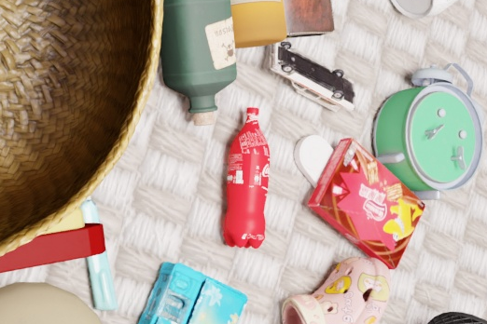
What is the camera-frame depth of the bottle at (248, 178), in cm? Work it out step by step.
Opposite edges: (253, 106), (241, 247)
Real size parallel to the image plane ≈ 14.2 cm
Apparent size = √((253 − 241)² + (247 − 106)²) = 142 px
Focal length ≈ 860 px
Depth = focal length × real size ÷ apparent size = 860 × 14.2 ÷ 142 = 86.0 cm
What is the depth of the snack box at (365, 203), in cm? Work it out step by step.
Opposite edges: (324, 167), (410, 238)
Real size parallel to the image plane ≈ 12.3 cm
Apparent size = √((410 − 324)² + (238 − 167)²) = 112 px
Depth = focal length × real size ÷ apparent size = 860 × 12.3 ÷ 112 = 94.4 cm
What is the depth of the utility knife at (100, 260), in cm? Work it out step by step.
Opposite edges: (87, 198), (106, 311)
Real size parallel to the image plane ≈ 10.5 cm
Apparent size = √((106 − 87)² + (311 − 198)²) = 115 px
Depth = focal length × real size ÷ apparent size = 860 × 10.5 ÷ 115 = 78.5 cm
